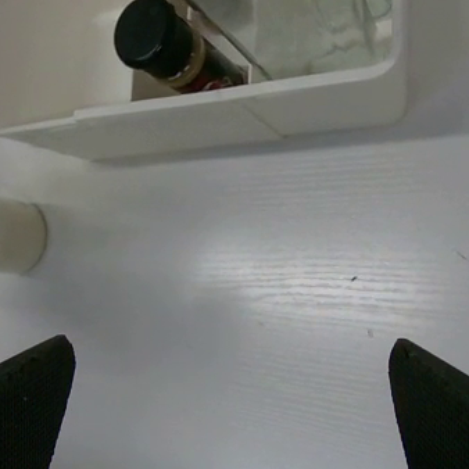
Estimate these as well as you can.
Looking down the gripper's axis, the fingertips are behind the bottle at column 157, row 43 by 204 millimetres.
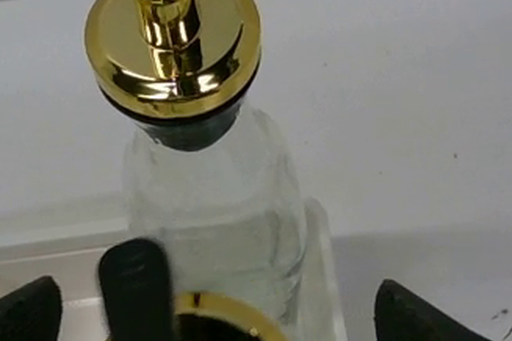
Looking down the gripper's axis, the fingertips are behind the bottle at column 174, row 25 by 19 millimetres.
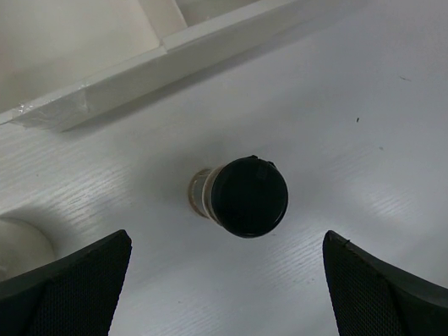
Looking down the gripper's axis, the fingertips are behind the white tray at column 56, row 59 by 139 millimetres.
